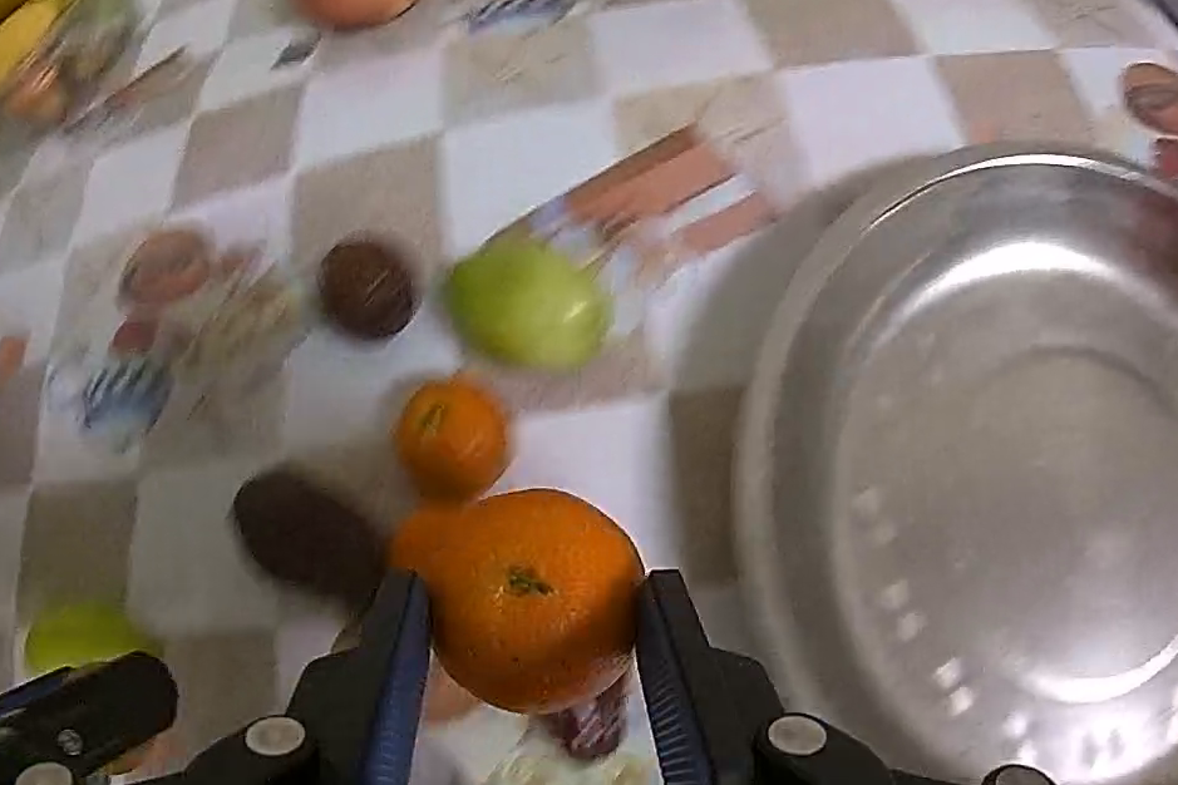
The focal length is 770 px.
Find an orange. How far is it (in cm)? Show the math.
Pixel: (454, 424)
Edge pixels: (394, 437), (508, 437)
Apparent span = 508 − 394 = 114 px
Real span ≈ 3.4 cm
Depth = focal length × real span ÷ apparent span = 770 × 3.4 ÷ 114 = 23.0 cm
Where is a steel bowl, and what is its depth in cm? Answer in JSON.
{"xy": [1054, 482], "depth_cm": 20.0}
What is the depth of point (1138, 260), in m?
0.208
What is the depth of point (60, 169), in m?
0.364
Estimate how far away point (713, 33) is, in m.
0.289
